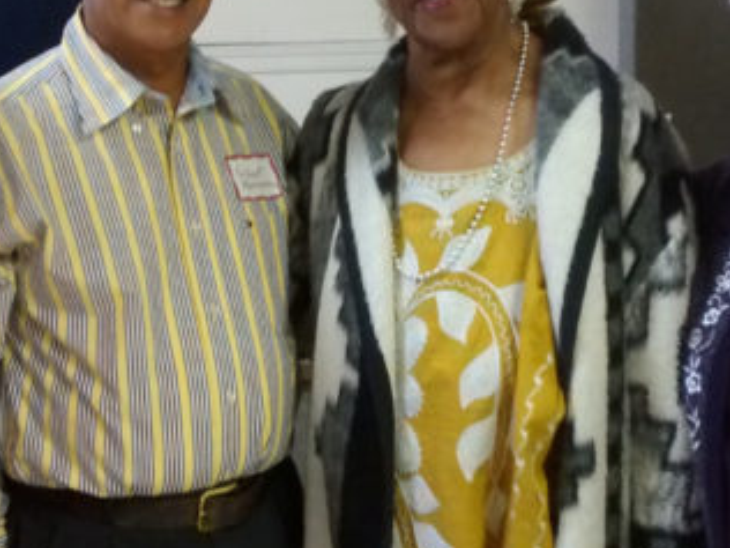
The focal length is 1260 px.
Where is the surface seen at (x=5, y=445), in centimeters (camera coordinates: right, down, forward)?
(-46, 22, 163)

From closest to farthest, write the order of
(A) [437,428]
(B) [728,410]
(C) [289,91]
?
(B) [728,410]
(A) [437,428]
(C) [289,91]

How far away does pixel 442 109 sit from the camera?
1.79m

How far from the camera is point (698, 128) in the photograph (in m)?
3.43

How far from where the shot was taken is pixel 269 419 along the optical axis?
5.47 feet

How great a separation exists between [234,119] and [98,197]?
269mm

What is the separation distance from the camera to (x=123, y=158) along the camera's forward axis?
163 cm

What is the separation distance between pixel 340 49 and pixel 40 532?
89.4 inches

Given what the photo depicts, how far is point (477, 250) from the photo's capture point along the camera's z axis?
167cm

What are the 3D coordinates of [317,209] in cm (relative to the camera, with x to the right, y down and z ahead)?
(-7, -9, 178)

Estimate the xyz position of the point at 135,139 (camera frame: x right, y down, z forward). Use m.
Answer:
(-0.30, -0.17, 1.65)

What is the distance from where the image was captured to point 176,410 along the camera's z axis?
5.23 feet

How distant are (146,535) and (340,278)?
42 cm

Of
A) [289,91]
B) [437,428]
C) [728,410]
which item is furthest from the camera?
[289,91]

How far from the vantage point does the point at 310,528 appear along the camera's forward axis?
5.87 feet

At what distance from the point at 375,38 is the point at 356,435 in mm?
2139

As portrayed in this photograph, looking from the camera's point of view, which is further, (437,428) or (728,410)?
(437,428)

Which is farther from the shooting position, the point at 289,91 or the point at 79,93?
the point at 289,91

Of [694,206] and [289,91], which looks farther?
[289,91]

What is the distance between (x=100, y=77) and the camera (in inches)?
64.4

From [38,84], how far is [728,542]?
3.39 feet

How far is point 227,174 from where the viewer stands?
1.72m

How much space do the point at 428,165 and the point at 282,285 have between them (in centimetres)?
26
